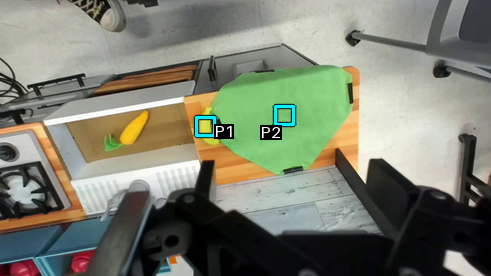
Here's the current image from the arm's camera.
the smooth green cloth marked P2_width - 36.3 cm.
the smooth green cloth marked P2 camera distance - 67.1 cm.
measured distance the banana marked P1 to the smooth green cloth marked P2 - 18.8 cm.
